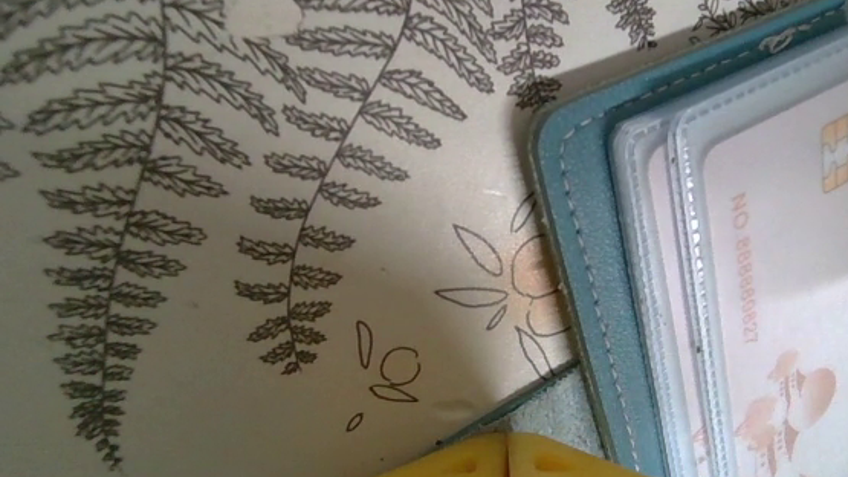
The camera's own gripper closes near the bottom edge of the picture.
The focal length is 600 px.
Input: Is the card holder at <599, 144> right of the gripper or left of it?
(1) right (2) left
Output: 1
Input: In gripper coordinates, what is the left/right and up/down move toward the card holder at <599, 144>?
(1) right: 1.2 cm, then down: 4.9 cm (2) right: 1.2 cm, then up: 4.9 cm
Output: 2
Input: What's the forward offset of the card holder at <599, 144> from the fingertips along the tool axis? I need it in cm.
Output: 0.7 cm
